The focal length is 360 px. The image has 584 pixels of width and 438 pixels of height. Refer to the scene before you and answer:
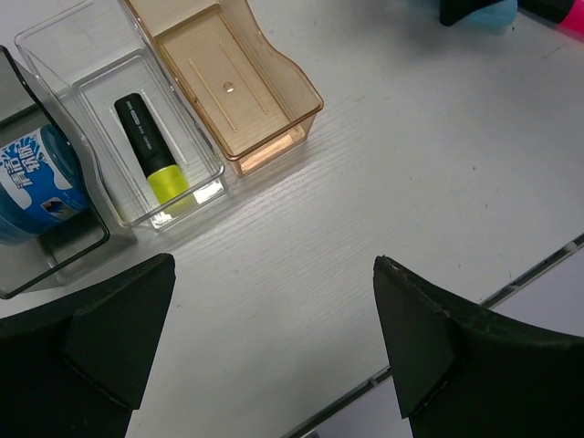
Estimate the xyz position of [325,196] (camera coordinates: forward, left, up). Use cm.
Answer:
(31.2, -3.5, 2.2)

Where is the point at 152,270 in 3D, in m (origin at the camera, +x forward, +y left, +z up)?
(0.129, 0.048, -0.017)

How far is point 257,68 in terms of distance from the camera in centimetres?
32.1

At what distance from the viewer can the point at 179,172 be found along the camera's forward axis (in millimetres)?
295

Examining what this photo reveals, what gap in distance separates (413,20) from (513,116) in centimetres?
12.9

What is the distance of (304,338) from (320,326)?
0.02 meters

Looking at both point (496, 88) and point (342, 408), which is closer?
point (342, 408)

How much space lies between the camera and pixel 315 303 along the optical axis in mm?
301

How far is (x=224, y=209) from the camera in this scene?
30.6cm

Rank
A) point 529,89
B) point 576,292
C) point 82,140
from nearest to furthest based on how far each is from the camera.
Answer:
1. point 82,140
2. point 576,292
3. point 529,89

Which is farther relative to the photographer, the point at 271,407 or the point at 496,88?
the point at 496,88

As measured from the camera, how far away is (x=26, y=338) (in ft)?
0.22

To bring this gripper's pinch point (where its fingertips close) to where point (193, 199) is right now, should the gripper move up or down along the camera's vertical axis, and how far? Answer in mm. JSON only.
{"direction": "up", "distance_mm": 37}

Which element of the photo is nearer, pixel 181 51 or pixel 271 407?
pixel 271 407

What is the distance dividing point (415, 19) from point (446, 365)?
0.35m

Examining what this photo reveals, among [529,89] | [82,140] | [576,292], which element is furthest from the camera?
[529,89]

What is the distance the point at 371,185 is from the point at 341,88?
9.3 centimetres

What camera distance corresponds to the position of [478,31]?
337 mm

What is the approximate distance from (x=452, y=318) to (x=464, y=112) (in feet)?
0.99

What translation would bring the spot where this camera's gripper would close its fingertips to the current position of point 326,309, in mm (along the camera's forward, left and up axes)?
(152, -40, -57)

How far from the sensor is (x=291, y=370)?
0.29 metres

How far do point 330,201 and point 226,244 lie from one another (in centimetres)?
9.7

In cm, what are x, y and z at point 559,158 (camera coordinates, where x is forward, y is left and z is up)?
(32.7, -25.4, 5.9)

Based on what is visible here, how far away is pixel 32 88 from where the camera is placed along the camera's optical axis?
0.25 m

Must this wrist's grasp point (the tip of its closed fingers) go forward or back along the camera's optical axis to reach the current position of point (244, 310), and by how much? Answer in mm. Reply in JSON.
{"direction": "forward", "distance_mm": 148}

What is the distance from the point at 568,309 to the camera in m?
0.31

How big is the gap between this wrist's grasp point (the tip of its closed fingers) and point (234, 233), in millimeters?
160
